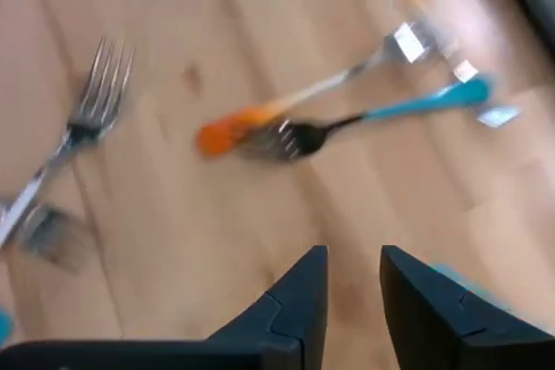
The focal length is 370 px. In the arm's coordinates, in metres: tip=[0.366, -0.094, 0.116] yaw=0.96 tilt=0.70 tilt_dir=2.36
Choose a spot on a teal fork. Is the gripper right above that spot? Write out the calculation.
Teal fork: at (413, 104)
Spot straight below the gripper: (316, 296)
Error right in the picture ~ 0.067 m
Error up in the picture ~ 0.134 m
Picture right, in the arm's axes = (cos(yaw), sin(yaw)) = (cos(0.96), sin(0.96)) = (0.574, 0.819)
Picture up, in the arm's axes = (-sin(yaw), cos(yaw)) = (-0.819, 0.574)
Move = error right * picture right + error up * picture up = 0.067 * (0.574, 0.819) + 0.134 * (-0.819, 0.574) = (-0.071, 0.132) m
New position = tip + move = (0.366, -0.094) + (-0.071, 0.132) = (0.295, 0.038) m
Distance to move = sqrt((-0.071)**2 + 0.132**2) = 0.150 m
Lined up (within 0.02 m)? 0.150 >= 0.02, so no
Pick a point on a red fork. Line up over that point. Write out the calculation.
Red fork: at (305, 97)
Spot straight below the gripper: (316, 296)
Error right in the picture ~ -0.010 m
Error up in the picture ~ 0.135 m
Picture right, in the arm's axes = (cos(yaw), sin(yaw)) = (cos(0.96), sin(0.96)) = (0.574, 0.819)
Picture up, in the arm's axes = (-sin(yaw), cos(yaw)) = (-0.819, 0.574)
Move = error right * picture right + error up * picture up = -0.010 * (0.574, 0.819) + 0.135 * (-0.819, 0.574) = (-0.116, 0.069) m
New position = tip + move = (0.366, -0.094) + (-0.116, 0.069) = (0.250, -0.025) m
Distance to move = sqrt((-0.116)**2 + 0.069**2) = 0.135 m
Lined up to begin with (within 0.02 m)? 0.135 >= 0.02, so no
